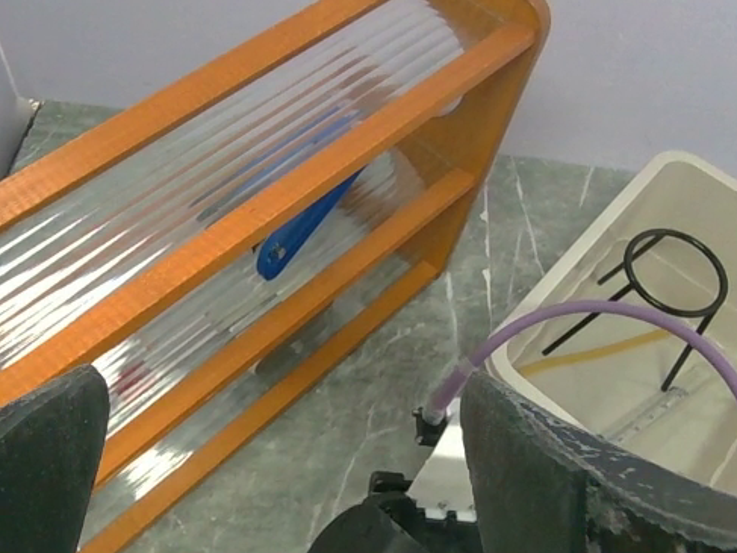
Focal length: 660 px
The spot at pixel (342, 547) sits 303 mm from the camera.
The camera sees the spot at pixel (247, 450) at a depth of 540 mm.
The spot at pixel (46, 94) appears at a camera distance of 724 mm.
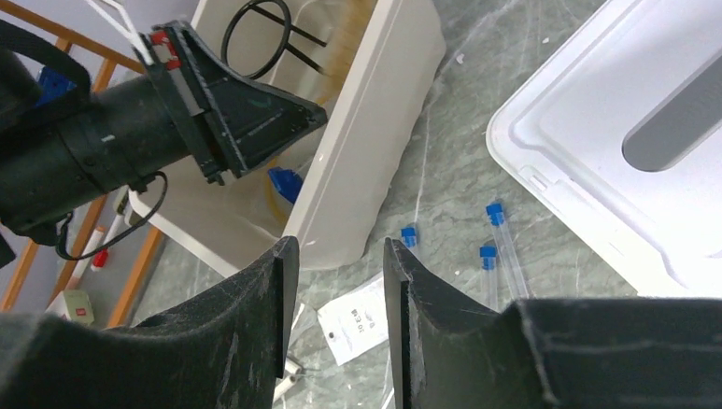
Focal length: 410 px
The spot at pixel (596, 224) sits 300 mm from the camera.
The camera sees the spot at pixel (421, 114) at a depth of 404 mm.
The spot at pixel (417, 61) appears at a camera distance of 343 mm.
